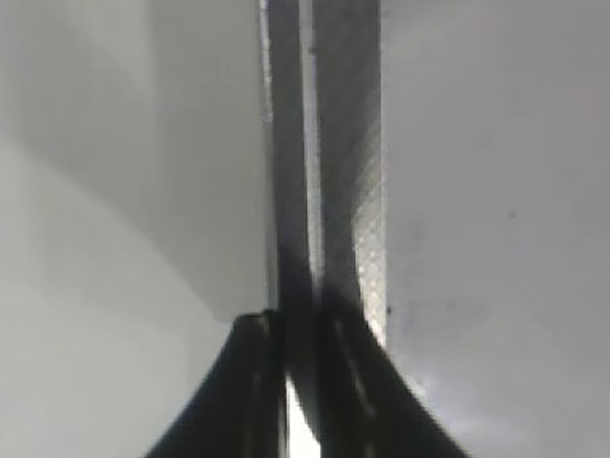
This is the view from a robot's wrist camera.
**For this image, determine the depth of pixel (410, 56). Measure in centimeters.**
12.5 centimeters.

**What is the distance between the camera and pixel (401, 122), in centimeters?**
Pixel (401, 122) sits about 12.9 centimeters away.

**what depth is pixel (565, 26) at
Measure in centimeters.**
It's roughly 12.8 centimeters from the lens.

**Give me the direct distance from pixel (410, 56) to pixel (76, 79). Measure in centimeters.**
Best guess: 5.4 centimeters.

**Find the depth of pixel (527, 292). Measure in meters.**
0.147 meters, roughly.

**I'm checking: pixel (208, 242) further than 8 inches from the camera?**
No.

